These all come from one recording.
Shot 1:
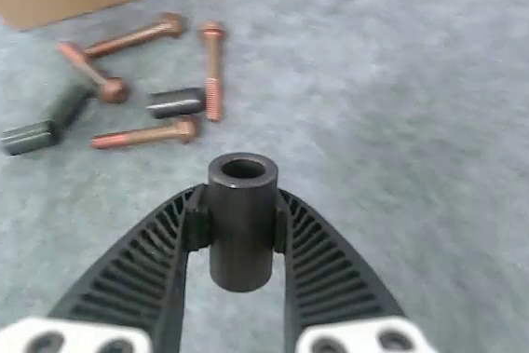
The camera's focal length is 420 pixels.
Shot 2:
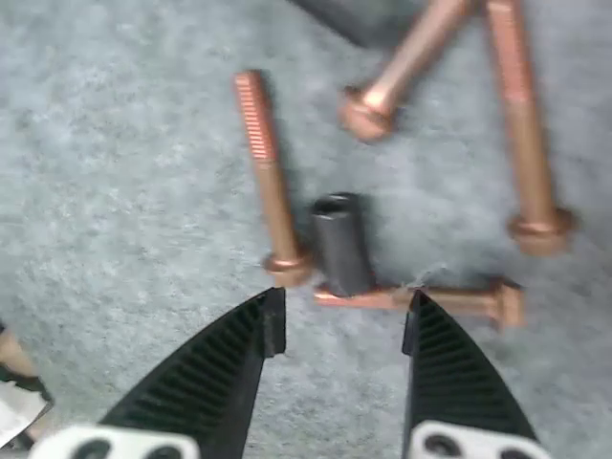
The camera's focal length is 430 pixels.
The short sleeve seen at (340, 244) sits 6 in from the camera.
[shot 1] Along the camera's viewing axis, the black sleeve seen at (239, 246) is 5 in out.
